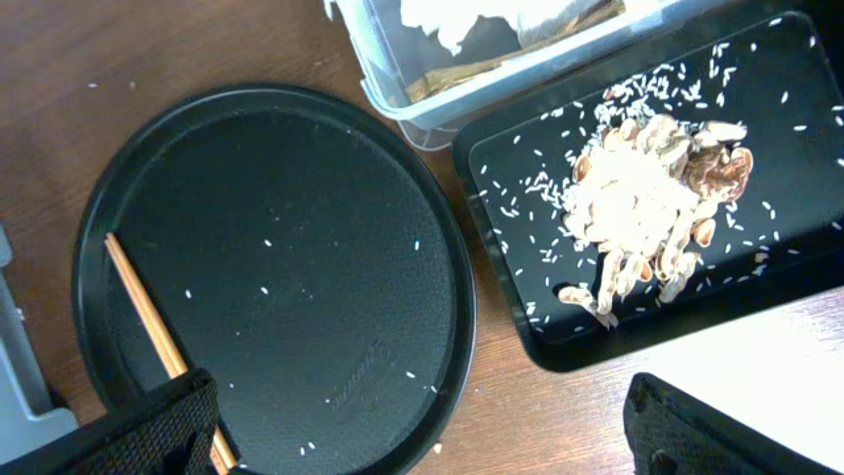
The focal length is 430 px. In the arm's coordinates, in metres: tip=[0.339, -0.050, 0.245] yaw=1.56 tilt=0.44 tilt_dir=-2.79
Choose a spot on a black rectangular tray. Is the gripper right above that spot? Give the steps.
Black rectangular tray: at (778, 38)
Going straight down, the gripper lands at: (472, 276)
Gap right in the picture ≈ 0.210 m
Gap up in the picture ≈ 0.168 m
Picture right, in the arm's axes = (cos(yaw), sin(yaw)) = (cos(1.56), sin(1.56)) = (0.011, 1.000)
Picture up, in the arm's axes = (-sin(yaw), cos(yaw)) = (-1.000, 0.011)
Move = gap right × picture right + gap up × picture up = 0.210 × (0.011, 1.000) + 0.168 × (-1.000, 0.011) = (-0.166, 0.212) m
New position = tip + move = (0.339, -0.050) + (-0.166, 0.212) = (0.173, 0.162) m
Distance to move = √((-0.166)² + 0.212²) = 0.269 m
Lined up (within 0.02 m)? 0.269 ≥ 0.02, so no
